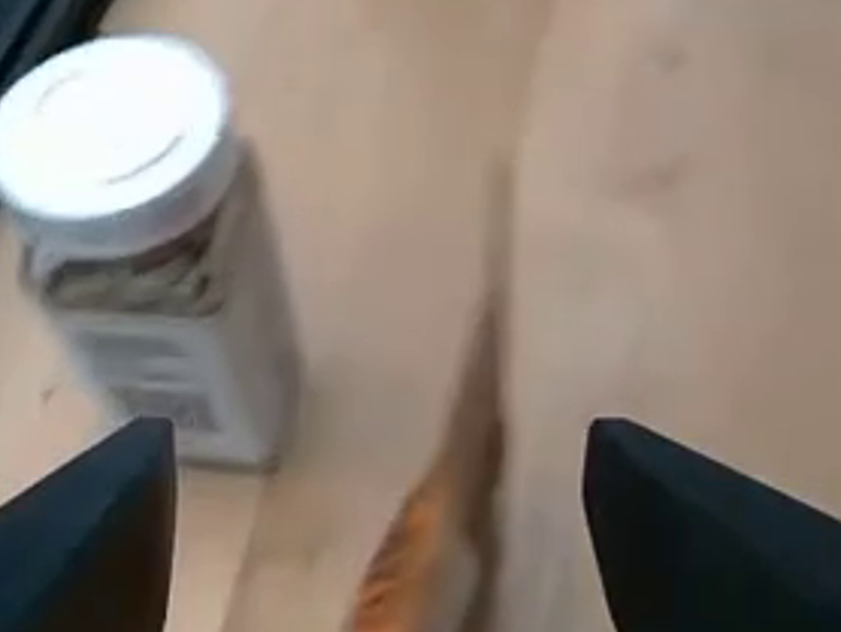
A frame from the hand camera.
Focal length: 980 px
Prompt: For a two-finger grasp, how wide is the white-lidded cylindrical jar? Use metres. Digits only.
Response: 0.049

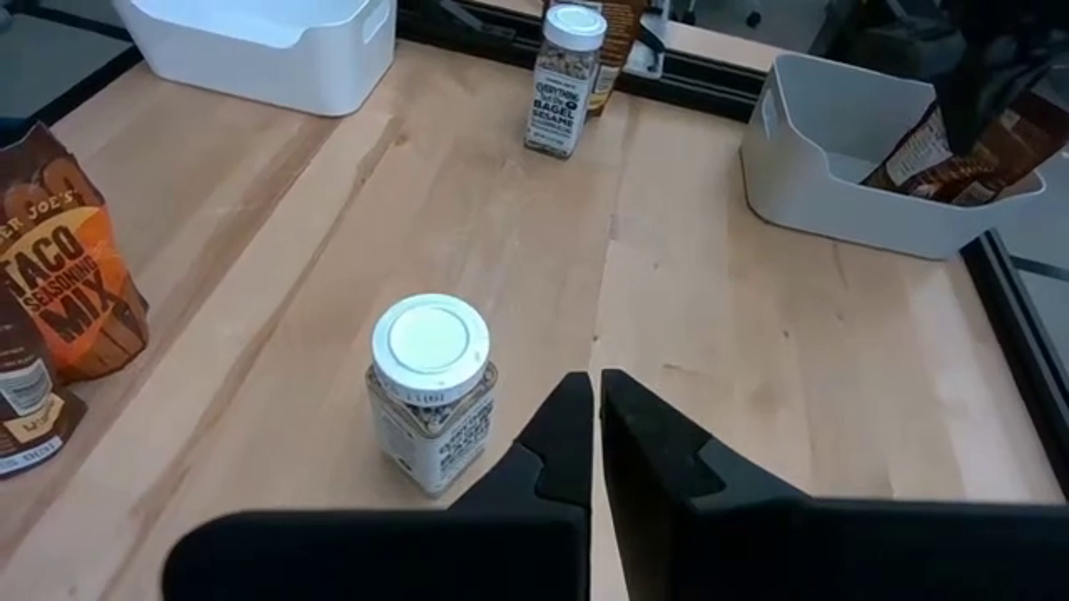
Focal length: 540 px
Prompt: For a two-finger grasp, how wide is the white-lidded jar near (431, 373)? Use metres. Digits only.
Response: 0.050

